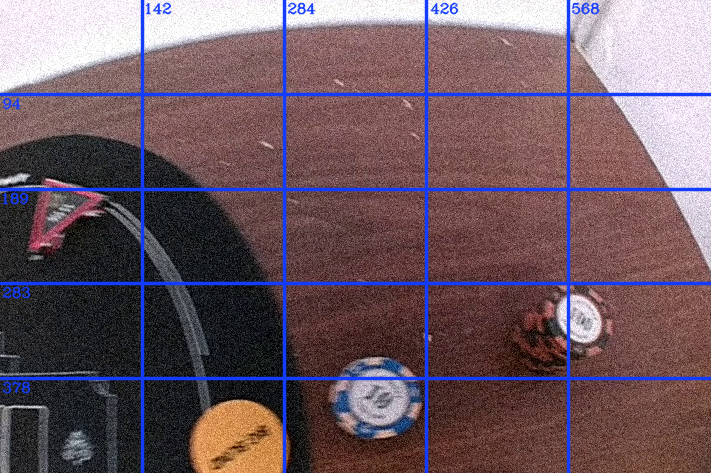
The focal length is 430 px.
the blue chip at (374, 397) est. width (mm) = 45
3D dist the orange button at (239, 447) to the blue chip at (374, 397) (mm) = 72
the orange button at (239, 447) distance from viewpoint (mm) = 190
